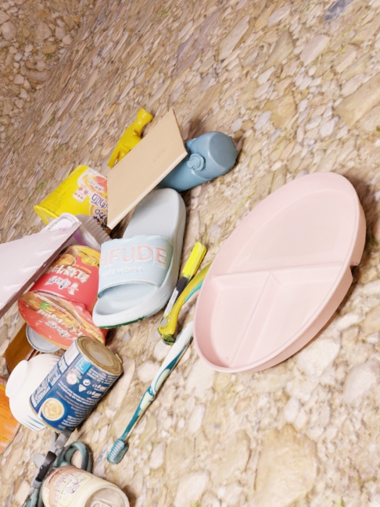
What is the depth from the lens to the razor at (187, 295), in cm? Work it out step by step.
Edges: (207, 264), (164, 342)
Actual size parallel to the image plane ≈ 10.5 cm
Apparent size = √((207 - 164)² + (342 - 264)²) = 89 px
Focal length ≈ 720 px
Distance = focal length · actual size / apparent size = 720 · 10.5 / 89 = 84.9 cm
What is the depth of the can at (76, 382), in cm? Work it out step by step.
Edges: (107, 347), (45, 424)
Actual size parallel to the image plane ≈ 12.9 cm
Apparent size = √((107 - 45)² + (424 - 347)²) = 99 px
Distance = focal length · actual size / apparent size = 720 · 12.9 / 99 = 93.8 cm
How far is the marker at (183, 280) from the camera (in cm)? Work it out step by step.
Edges: (203, 243), (163, 319)
Actual size parallel to the image plane ≈ 10.7 cm
Apparent size = √((203 - 163)² + (319 - 243)²) = 86 px
Distance = focal length · actual size / apparent size = 720 · 10.7 / 86 = 89.6 cm
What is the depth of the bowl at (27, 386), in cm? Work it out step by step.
Edges: (46, 353), (32, 430)
Actual size parallel to the image plane ≈ 11.6 cm
Apparent size = √((46 - 32)² + (430 - 353)²) = 78 px
Distance = focal length · actual size / apparent size = 720 · 11.6 / 78 = 107.1 cm
